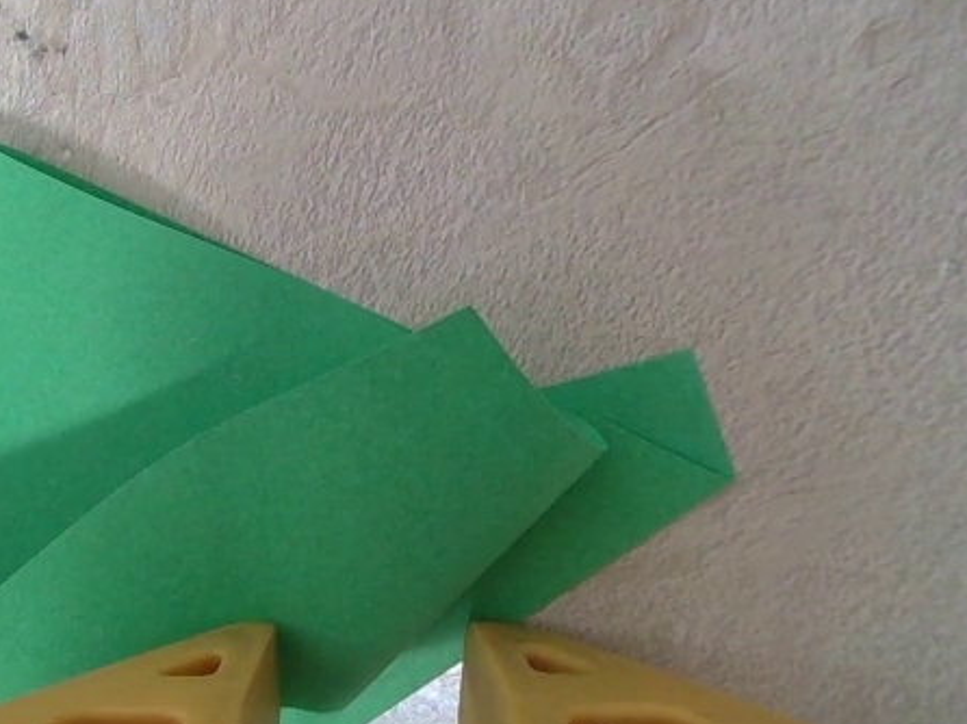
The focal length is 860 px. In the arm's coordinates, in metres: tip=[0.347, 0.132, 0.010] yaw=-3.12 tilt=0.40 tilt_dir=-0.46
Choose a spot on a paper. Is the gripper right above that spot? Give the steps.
Paper: pixel (172, 443)
Where the gripper would land: (378, 658)
Offset right in the image ~ -0.025 m
Offset up in the image ~ 0.023 m
Image right, in the arm's axes = (cos(yaw), sin(yaw)) = (cos(-3.12), sin(-3.12)) = (-1.000, -0.022)
Image up, in the arm's axes = (-sin(yaw), cos(yaw)) = (0.022, -1.000)
Move = offset right * image right + offset up * image up = -0.025 * (-1.000, -0.022) + 0.023 * (0.022, -1.000) = (0.026, -0.022) m
Target = tip + move = (0.347, 0.132) + (0.026, -0.022) = (0.373, 0.110) m
Distance to move = sqrt(0.026**2 + (-0.022)**2) = 0.034 m
Lined up (within 0.02 m)? 0.034 >= 0.02, so no
